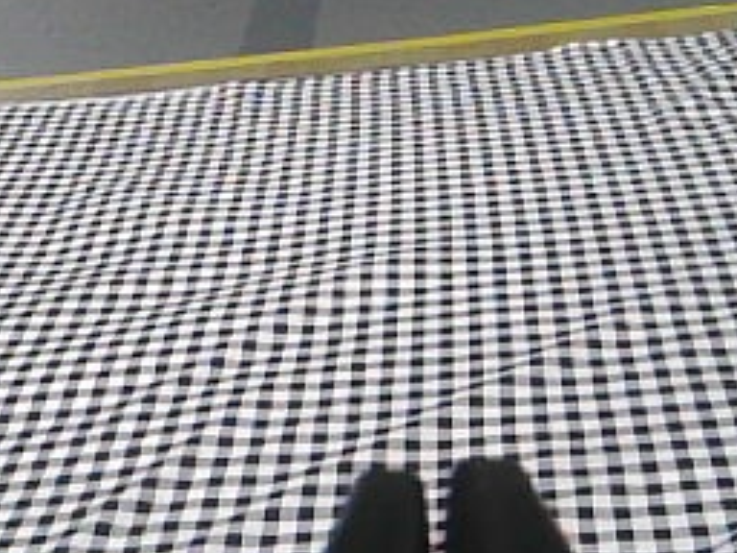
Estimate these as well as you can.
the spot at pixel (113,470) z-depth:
0.936 m
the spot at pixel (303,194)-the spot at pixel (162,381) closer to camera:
the spot at pixel (162,381)
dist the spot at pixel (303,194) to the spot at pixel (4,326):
0.287 m
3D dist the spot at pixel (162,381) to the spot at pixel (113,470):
0.103 m
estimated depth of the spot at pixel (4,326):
1.134 m
